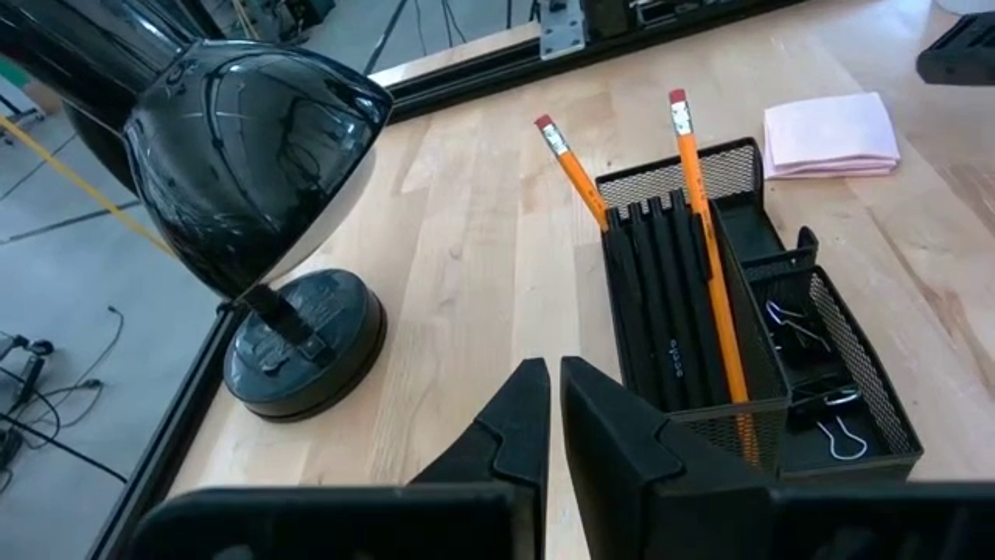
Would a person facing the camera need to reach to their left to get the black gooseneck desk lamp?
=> no
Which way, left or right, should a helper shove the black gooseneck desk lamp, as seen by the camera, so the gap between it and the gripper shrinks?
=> right
